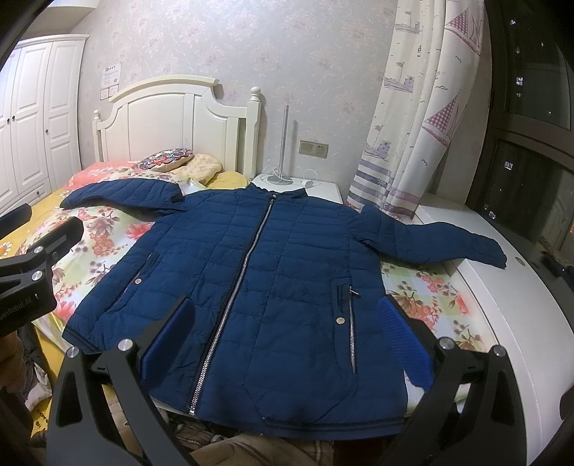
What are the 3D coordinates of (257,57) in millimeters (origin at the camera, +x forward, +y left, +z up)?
(1018, 170, 1077)

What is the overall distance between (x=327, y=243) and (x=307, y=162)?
99.9cm

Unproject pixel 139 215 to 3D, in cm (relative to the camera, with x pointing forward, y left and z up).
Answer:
(51.8, 40.4, 5.4)

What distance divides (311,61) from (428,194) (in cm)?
98.3

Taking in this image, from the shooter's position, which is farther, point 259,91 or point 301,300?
point 259,91

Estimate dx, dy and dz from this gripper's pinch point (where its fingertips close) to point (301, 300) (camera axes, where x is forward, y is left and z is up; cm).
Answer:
(21.6, -2.4, -6.8)

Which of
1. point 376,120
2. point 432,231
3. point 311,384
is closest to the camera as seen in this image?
point 311,384

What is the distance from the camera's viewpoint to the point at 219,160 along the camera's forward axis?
1.36m

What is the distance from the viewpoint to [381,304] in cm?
10.4

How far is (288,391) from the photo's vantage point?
0.711ft

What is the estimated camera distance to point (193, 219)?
51.9 centimetres

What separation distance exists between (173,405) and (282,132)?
1375 mm

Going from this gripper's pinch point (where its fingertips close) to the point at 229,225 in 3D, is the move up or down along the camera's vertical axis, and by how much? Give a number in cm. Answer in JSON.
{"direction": "up", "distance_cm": 5.9}

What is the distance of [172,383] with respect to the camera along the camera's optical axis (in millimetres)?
197

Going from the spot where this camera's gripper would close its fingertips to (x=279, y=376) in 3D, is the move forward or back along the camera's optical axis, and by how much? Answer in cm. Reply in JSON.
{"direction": "forward", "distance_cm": 10.4}

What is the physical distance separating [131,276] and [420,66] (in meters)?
1.14

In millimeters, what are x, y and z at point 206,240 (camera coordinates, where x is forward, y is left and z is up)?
(448, 166, -11)

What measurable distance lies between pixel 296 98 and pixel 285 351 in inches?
51.46

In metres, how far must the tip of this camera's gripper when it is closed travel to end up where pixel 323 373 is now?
0.19

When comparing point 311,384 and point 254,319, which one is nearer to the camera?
point 311,384

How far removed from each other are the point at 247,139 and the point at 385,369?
132.9 cm

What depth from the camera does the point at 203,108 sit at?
1179 mm

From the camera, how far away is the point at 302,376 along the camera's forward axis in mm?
237

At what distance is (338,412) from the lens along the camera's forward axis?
0.19 metres

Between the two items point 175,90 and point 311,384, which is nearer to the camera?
point 311,384

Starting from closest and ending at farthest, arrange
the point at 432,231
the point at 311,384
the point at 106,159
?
1. the point at 311,384
2. the point at 432,231
3. the point at 106,159

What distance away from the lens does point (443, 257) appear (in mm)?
434
